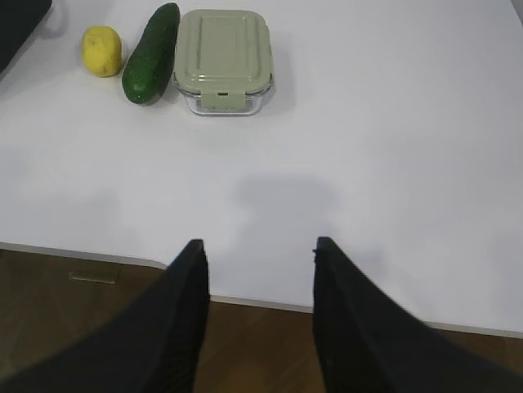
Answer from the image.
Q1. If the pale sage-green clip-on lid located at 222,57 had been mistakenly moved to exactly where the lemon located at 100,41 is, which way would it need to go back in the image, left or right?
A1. right

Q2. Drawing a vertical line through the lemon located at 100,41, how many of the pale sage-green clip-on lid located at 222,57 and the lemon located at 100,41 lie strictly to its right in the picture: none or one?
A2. one

